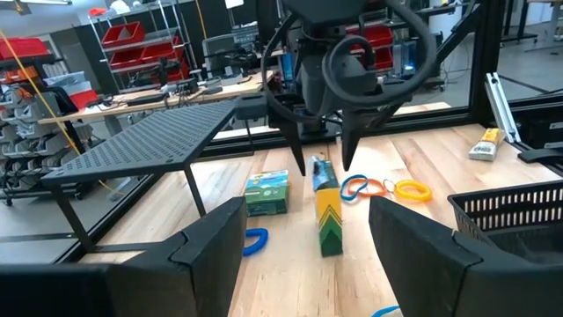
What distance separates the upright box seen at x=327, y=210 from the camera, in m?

0.321

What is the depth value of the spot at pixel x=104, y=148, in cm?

46.3

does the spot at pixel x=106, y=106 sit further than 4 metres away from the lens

No.

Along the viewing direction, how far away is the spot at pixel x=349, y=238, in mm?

374

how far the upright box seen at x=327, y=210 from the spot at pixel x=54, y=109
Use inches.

99.6

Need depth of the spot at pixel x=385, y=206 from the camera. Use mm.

93

